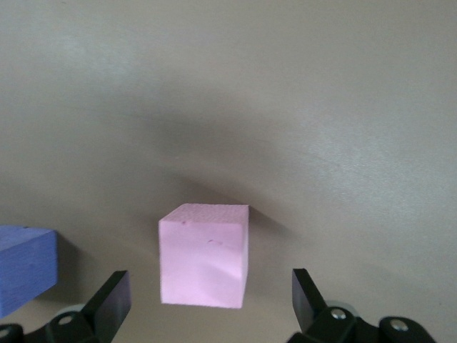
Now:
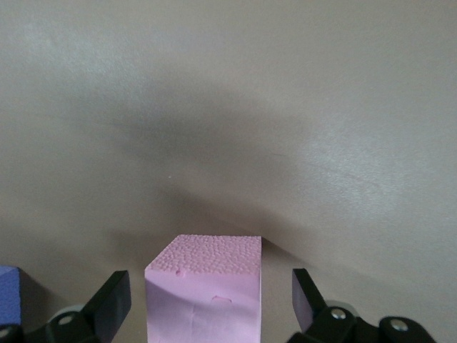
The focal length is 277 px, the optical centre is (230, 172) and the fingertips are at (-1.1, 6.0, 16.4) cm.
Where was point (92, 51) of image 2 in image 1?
[117, 58]
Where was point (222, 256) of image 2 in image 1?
[216, 214]
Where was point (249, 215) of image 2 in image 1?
[239, 189]
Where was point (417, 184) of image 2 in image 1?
[369, 164]
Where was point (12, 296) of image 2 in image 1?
[50, 252]
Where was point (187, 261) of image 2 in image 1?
[190, 217]
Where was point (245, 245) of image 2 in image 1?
[235, 209]
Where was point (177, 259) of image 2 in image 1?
[183, 215]
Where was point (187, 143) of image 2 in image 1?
[191, 131]
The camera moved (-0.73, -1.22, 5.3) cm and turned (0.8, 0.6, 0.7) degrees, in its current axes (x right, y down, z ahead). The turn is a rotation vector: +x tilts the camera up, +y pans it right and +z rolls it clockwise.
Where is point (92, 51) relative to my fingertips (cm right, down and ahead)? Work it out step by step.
In image 1: (117, 58)
Lens distortion: small
With the camera's turn undone = (117, 58) rotated by (-0.8, -0.6, -0.7) degrees = (113, 63)
Parallax in x = 113 - 92 = 21 px
Pixels from centre = 113 - 230 = -117 px
Depth = (focal length * move right - pixels from centre * move ahead) / parallax = (277 * (-0.73) - (-117) * 5.3) / 21 = (-202.21 - (-620.1)) / 21 = 417.89 / 21 = 19.9 cm
Right of the camera = (x - centre x) * depth / focal length = (92 - 230) * 19.9 / 277 = -9.9 cm
Down from the camera = (y - centre y) * depth / focal length = (51 - 172) * 19.9 / 277 = -8.7 cm
From the fingertips = (right, down, depth) - fingertips = (-9.9, -8.7, 19.9) - (-1.1, 6.0, 16.4) = (-8.8, -14.7, 3.5) cm
If I closed now, would that point be between the fingertips? no
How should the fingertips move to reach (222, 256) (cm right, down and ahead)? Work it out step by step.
In image 1: (216, 214)
Lens distortion: small
With the camera's turn undone = (216, 214) rotated by (-0.8, -0.6, -0.7) degrees = (214, 218)
Parallax in y = 218 - 256 = -38 px
Pixels from centre = 218 - 172 = 46 px
Depth = (focal length * move down - pixels from centre * move ahead) / parallax = (277 * (-1.22) - 46 * 5.3) / (-38) = (-337.94 - 243.8) / (-38) = -581.74 / (-38) = 15.3 cm
Right of the camera = (x - centre x) * depth / focal length = (222 - 230) * 15.3 / 277 = -0.4 cm
Down from the camera = (y - centre y) * depth / focal length = (256 - 172) * 15.3 / 277 = 4.6 cm
From the fingertips = (right, down, depth) - fingertips = (-0.4, 4.6, 15.3) - (-1.1, 6.0, 16.4) = (0.7, -1.4, -1.1) cm
If I closed now, would that point be between the fingertips? maybe
